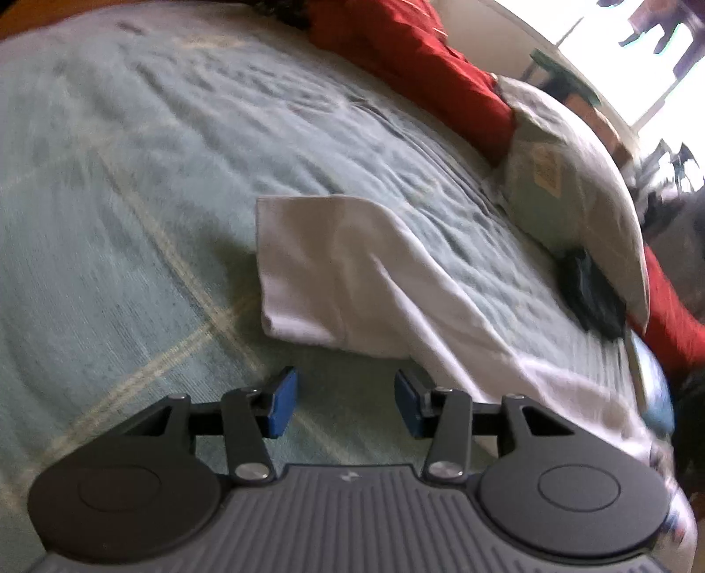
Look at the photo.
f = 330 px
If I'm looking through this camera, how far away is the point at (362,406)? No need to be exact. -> about 16 cm
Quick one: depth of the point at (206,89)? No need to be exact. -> about 25 cm
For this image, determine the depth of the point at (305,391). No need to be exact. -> about 15 cm
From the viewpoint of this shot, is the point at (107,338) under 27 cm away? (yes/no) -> yes
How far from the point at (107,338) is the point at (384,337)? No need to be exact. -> about 14 cm
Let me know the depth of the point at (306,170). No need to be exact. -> about 25 cm
